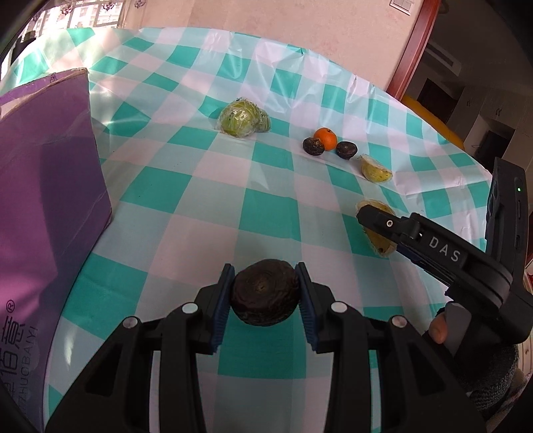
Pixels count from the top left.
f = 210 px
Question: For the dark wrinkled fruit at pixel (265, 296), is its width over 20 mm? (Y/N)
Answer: Y

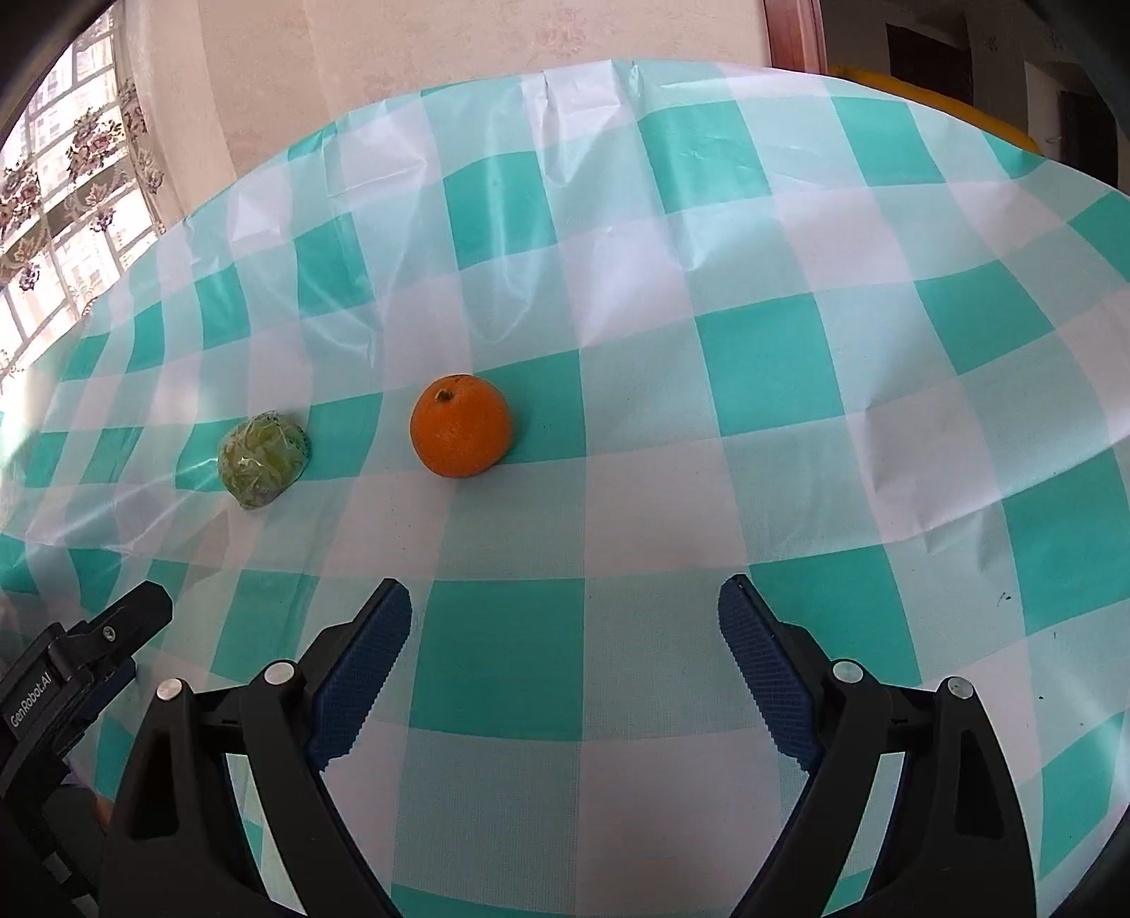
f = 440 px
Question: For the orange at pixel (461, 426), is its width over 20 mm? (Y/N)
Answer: Y

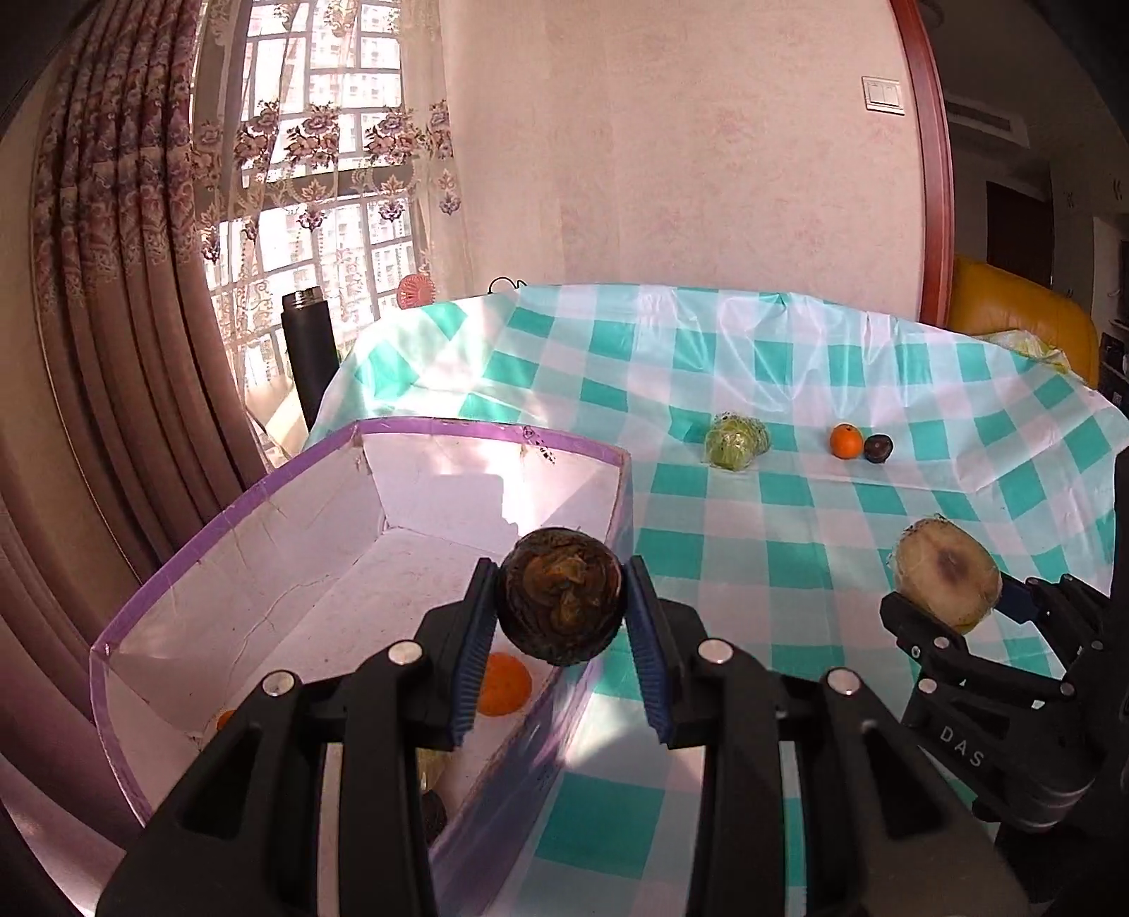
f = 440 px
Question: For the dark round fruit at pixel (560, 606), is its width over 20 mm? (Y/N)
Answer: Y

